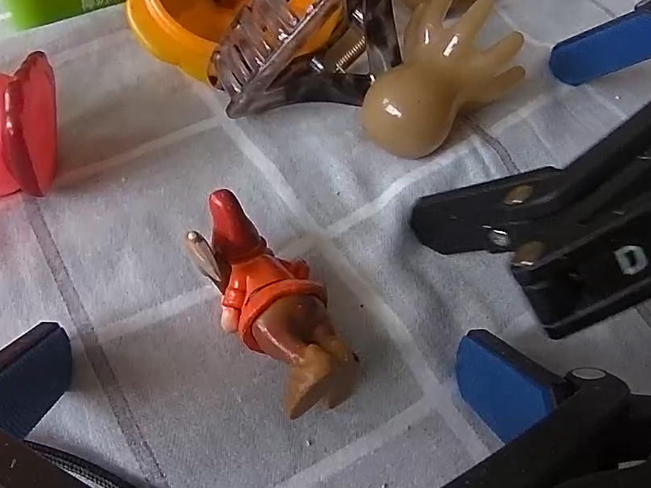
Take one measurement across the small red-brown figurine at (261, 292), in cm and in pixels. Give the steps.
True span: about 5.3 cm
Opposite edges: (212, 226), (343, 401)
Span in pixels = sqrt((343 - 212)^2 + (401 - 226)^2) = 219 px
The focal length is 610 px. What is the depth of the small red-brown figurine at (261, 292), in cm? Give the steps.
Depth = focal length * true span / span in pixels = 610 * 5.3 / 219 = 14.8 cm
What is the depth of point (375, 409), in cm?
14.1
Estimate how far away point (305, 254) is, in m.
0.171
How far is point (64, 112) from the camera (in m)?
0.203
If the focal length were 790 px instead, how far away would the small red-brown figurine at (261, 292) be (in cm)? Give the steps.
Depth = focal length * true span / span in pixels = 790 * 5.3 / 219 = 19.1 cm
